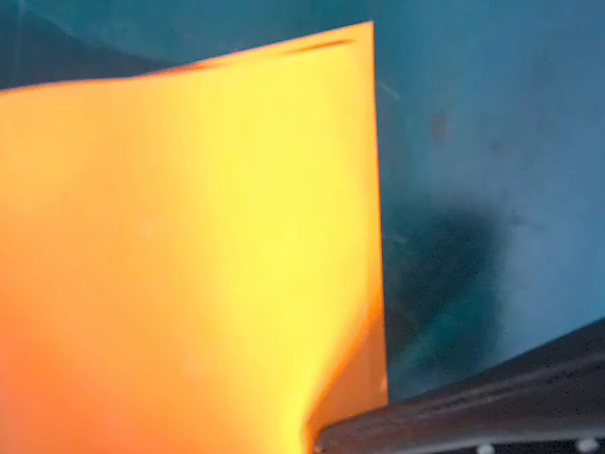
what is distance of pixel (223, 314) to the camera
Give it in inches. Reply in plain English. From the viewpoint of this photo, pixel (223, 314) is 3.7 in away.
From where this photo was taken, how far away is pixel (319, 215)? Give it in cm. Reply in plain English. In this image, the depth of pixel (319, 215) is roughly 10.9 cm.
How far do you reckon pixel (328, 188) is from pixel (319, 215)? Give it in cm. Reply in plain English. The estimated distance from pixel (319, 215) to pixel (328, 188) is 0.5 cm.
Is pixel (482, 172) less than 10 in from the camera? yes
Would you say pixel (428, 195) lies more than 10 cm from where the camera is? yes
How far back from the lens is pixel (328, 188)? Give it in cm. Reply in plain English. The range from the camera to pixel (328, 188) is 11.0 cm.
